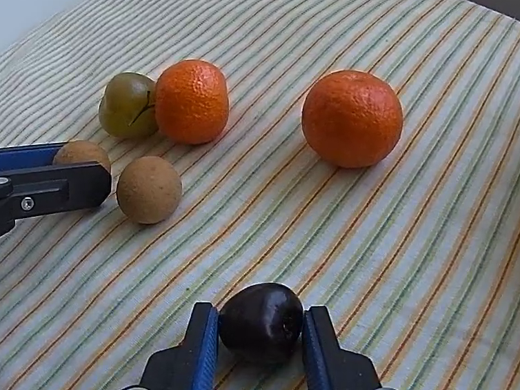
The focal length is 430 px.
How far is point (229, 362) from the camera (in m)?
0.124
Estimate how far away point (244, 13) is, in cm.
25.2
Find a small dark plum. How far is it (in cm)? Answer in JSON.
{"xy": [261, 332], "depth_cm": 11.1}
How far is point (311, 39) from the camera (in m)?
0.222
